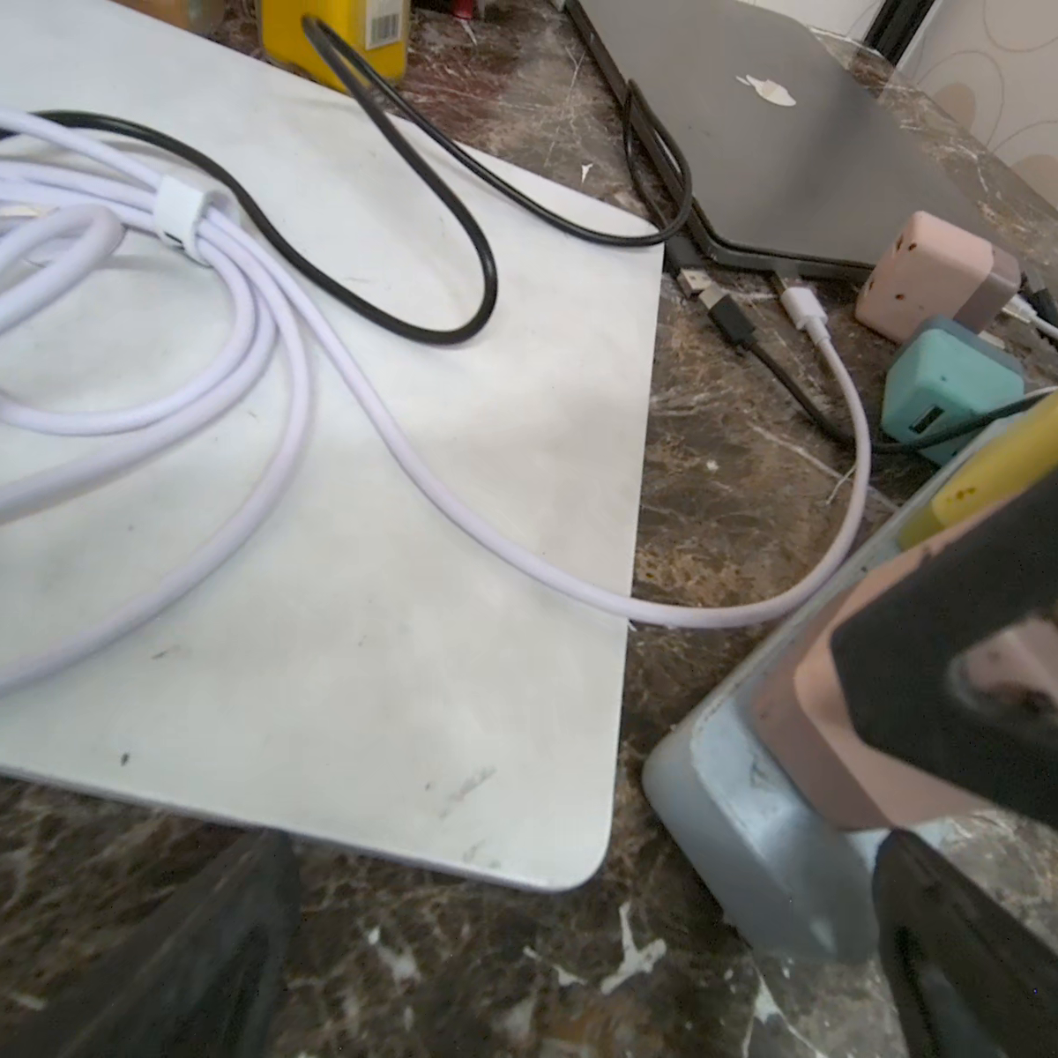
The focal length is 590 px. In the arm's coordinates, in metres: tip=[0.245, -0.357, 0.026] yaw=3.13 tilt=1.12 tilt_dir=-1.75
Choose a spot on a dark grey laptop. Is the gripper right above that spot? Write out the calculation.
Dark grey laptop: at (815, 178)
Spot straight below the gripper: (554, 874)
Error right in the picture ~ 0.128 m
Error up in the picture ~ 0.293 m
Picture right, in the arm's axes = (cos(yaw), sin(yaw)) = (cos(3.13), sin(3.13)) = (-1.000, 0.012)
Picture up, in the arm's axes = (-sin(yaw), cos(yaw)) = (-0.012, -1.000)
Move = error right * picture right + error up * picture up = 0.128 * (-1.000, 0.012) + 0.293 * (-0.012, -1.000) = (-0.132, -0.291) m
Goal = tip + move = (0.245, -0.357) + (-0.132, -0.291) = (0.113, -0.648) m
Length of the move = sqrt((-0.132)**2 + (-0.291)**2) = 0.320 m
Lined up (within 0.02 m)? 0.320 >= 0.02, so no
